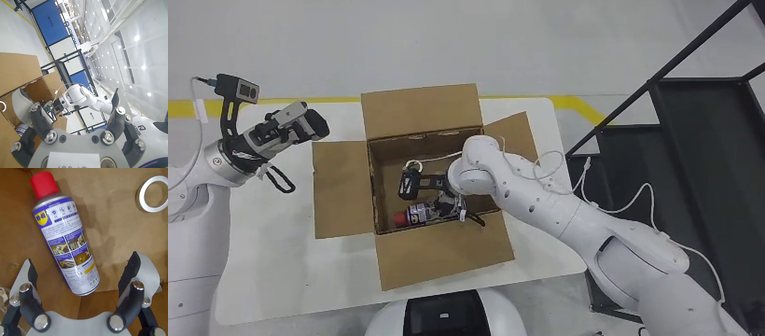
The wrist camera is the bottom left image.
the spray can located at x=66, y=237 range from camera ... 137 millimeters
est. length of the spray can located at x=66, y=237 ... 196 millimeters
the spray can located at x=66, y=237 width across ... 61 millimeters
